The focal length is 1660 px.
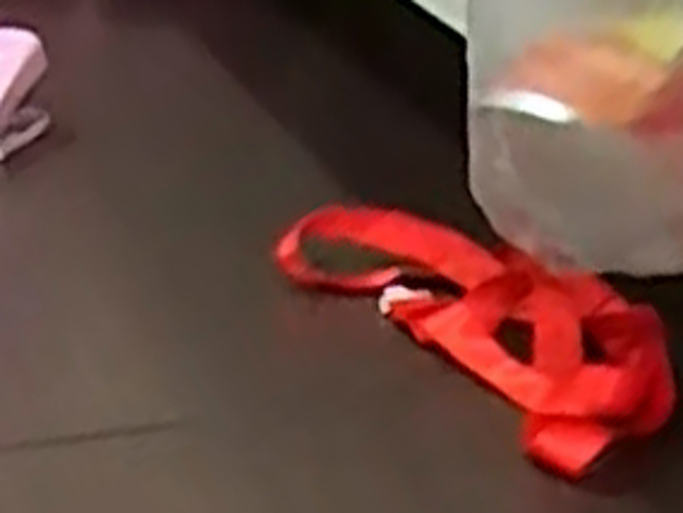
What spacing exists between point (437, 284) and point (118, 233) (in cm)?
21.7

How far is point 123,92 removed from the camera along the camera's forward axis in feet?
2.561

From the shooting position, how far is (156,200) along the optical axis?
2.483 ft

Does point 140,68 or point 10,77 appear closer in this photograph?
point 10,77

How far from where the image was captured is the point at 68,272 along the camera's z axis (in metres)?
0.735

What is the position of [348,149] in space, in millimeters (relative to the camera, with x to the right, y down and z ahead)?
(4, -64, 989)

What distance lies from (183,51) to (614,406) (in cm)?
43.7

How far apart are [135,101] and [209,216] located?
2.54 inches

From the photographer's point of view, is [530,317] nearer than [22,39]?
Yes

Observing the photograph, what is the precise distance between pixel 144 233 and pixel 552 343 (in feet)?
0.907

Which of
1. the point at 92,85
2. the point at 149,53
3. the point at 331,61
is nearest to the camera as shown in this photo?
the point at 92,85

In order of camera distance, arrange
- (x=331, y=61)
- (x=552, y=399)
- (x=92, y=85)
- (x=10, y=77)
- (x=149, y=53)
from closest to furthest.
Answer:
(x=552, y=399) < (x=10, y=77) < (x=92, y=85) < (x=149, y=53) < (x=331, y=61)

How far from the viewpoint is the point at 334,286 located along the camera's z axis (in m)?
0.570

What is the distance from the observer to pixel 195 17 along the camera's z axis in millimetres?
956

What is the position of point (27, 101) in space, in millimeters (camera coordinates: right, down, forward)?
(-131, -64, 694)

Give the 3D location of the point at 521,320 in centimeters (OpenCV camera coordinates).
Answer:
(5.9, 2.1, 53.8)

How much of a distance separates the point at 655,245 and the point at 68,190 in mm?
463

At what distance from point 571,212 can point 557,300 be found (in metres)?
0.278

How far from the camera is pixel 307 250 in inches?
22.37

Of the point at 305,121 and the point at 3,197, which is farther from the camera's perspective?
the point at 305,121

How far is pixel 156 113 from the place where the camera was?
0.797 m

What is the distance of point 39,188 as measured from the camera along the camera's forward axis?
69.8 centimetres

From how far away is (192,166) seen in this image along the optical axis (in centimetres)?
79.9
